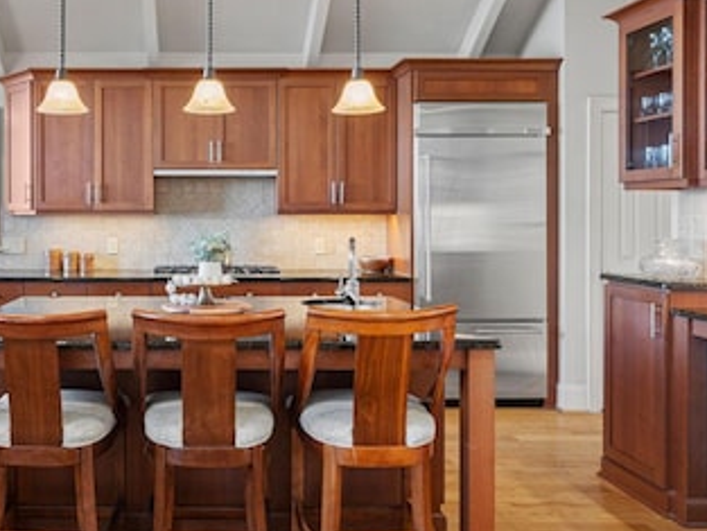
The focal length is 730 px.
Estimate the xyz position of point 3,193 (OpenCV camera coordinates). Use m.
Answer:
(-2.79, -0.57, 5.42)

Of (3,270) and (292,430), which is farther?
(3,270)

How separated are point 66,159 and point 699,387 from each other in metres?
4.16

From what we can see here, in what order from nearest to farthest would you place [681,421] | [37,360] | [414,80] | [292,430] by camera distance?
1. [37,360]
2. [292,430]
3. [681,421]
4. [414,80]

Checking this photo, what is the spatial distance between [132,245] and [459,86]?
2744 millimetres

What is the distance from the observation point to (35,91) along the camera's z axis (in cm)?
502

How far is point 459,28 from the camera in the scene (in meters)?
5.77

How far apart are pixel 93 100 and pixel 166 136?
61cm

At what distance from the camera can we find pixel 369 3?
17.7 ft

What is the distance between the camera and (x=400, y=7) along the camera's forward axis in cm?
548

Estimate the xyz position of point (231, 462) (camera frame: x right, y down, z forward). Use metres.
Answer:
(-0.42, 0.66, 2.47)

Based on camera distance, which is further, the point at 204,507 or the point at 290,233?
the point at 290,233

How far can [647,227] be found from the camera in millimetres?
5574

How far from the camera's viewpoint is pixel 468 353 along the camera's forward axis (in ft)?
9.15

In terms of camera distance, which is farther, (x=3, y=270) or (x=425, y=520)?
(x=3, y=270)

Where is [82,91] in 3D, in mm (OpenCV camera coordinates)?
(-2035, -1308, 5151)

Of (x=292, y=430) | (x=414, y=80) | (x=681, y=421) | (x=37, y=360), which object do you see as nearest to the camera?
(x=37, y=360)

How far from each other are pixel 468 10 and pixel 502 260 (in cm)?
191

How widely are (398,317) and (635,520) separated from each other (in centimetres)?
196

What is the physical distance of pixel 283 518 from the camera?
311 centimetres

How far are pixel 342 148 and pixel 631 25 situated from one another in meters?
2.13

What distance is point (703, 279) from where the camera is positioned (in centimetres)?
395

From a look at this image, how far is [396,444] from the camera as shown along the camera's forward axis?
2539 mm
